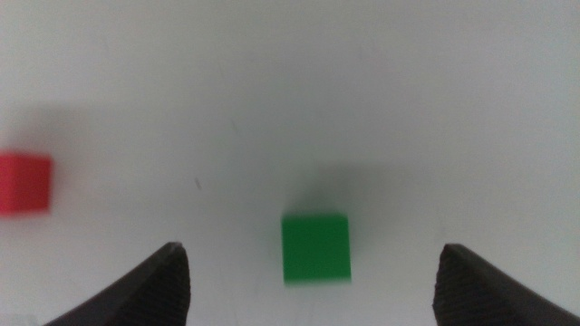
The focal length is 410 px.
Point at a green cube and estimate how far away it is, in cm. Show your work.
Pixel: (315, 246)
Edges: (282, 249), (350, 246)
Size in the image = √((350 − 282)² + (249 − 246)²) = 68 px
True size ≈ 4.9 cm
Depth = focal length × true size ÷ size in the image = 410 × 4.9 ÷ 68 = 29.5 cm
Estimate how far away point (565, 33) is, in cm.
36.0
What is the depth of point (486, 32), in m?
0.358
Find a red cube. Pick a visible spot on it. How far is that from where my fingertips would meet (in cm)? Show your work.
Where the fingertips would meet: at (313, 271), depth ≈ 11.9 cm
Red cube: at (25, 184), depth ≈ 30.7 cm
Ahead = object depth − fingertip depth = 30.7 − 11.9 = 18.8 cm
Right of the fingertips ≈ -20.4 cm
Down from the fingertips ≈ -1.5 cm
Total distance = √(ahead² + right² + down²) = √(18.8² + (-20.4)² + (-1.5)²) = 27.8 cm
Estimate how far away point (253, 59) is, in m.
0.353
